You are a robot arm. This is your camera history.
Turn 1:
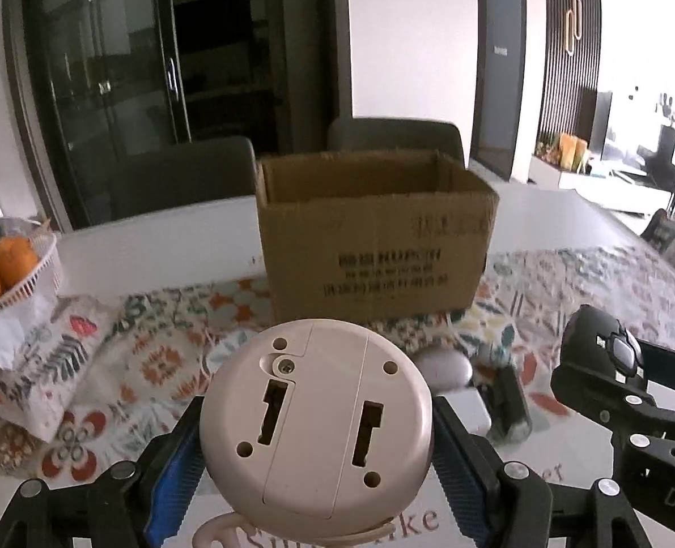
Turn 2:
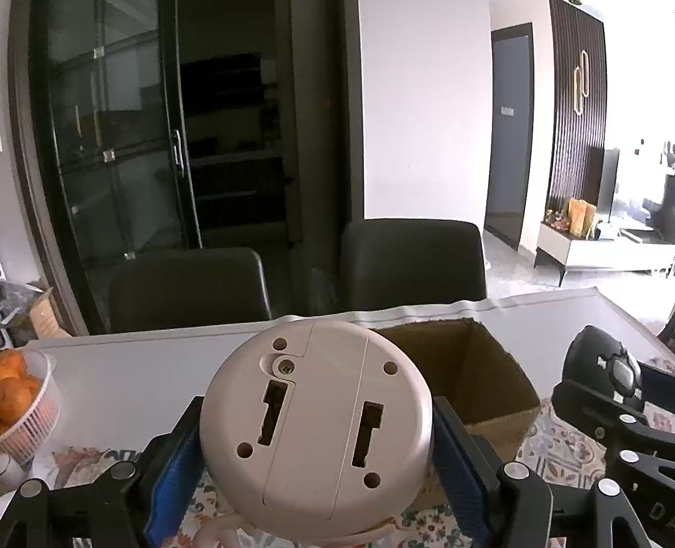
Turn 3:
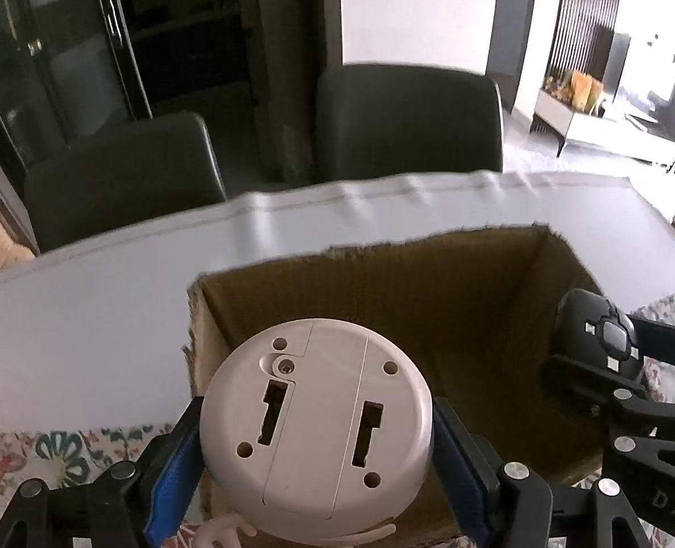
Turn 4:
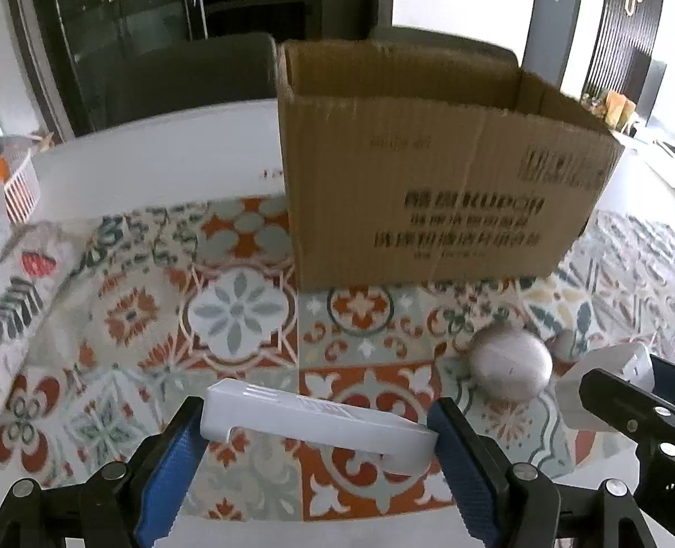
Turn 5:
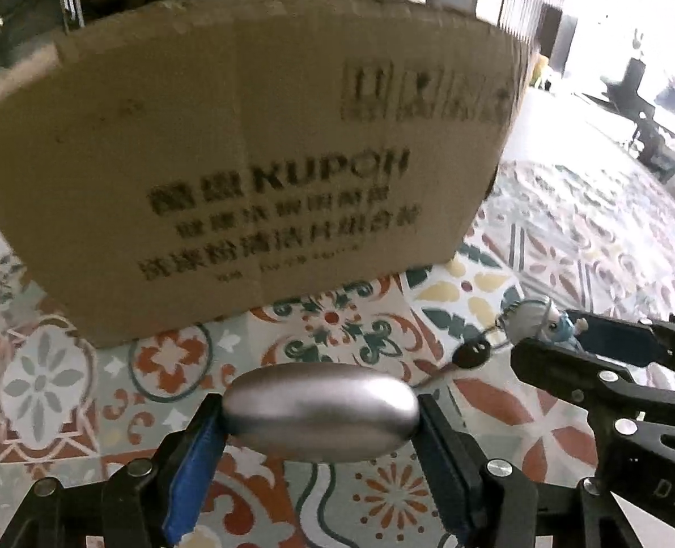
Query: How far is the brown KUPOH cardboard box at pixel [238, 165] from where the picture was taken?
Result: The depth is 11.5 centimetres.
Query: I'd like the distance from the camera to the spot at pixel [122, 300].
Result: Roughly 14.2 centimetres from the viewpoint.
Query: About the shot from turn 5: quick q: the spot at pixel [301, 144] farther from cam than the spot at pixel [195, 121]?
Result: Yes
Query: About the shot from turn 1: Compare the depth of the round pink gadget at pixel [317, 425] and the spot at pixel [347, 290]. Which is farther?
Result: The spot at pixel [347, 290], by depth.
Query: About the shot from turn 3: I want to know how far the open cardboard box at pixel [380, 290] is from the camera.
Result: The camera is 21.0 centimetres from the open cardboard box at pixel [380, 290].
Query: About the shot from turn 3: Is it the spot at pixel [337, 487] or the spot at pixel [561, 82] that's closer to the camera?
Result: Pretty sure it's the spot at pixel [337, 487].
